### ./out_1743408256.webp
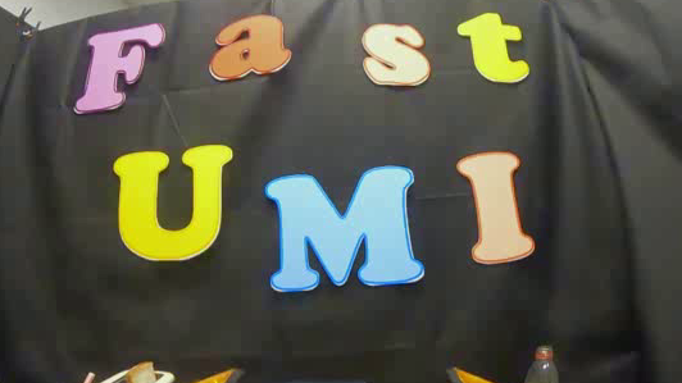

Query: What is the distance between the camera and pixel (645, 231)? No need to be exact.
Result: 0.82 m
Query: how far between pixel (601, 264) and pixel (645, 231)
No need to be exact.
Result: 0.15 m
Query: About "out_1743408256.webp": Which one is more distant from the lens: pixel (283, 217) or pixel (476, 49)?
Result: Pixel (476, 49)
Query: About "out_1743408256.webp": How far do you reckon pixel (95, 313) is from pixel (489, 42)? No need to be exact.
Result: 1.40 m
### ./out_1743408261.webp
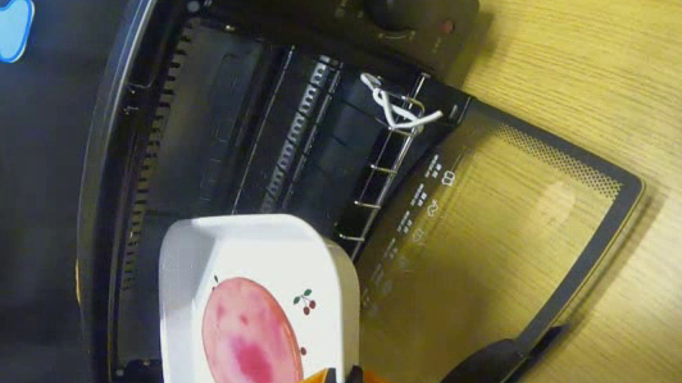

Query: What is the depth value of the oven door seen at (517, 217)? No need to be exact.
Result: 0.21 m
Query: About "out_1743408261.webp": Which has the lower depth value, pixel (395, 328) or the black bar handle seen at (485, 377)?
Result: The black bar handle seen at (485, 377)
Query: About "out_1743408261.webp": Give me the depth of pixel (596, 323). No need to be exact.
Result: 0.16 m
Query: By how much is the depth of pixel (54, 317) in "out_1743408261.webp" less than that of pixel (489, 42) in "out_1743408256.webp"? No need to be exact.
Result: 0.47 m
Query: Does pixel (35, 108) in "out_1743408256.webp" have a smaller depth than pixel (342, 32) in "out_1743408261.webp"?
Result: No
